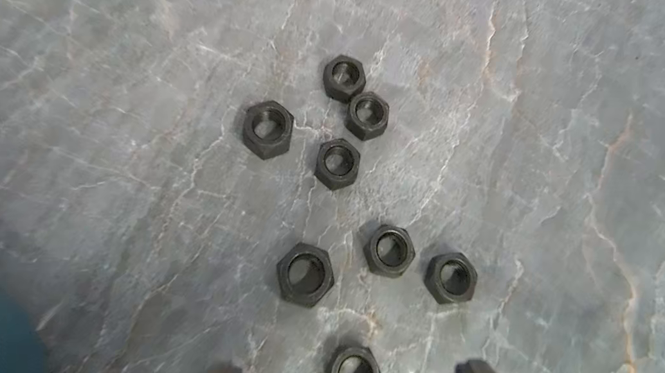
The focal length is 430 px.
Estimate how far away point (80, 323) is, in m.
0.180
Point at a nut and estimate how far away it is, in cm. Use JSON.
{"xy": [304, 268], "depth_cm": 19.8}
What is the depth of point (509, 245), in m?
0.222
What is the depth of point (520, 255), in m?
0.221
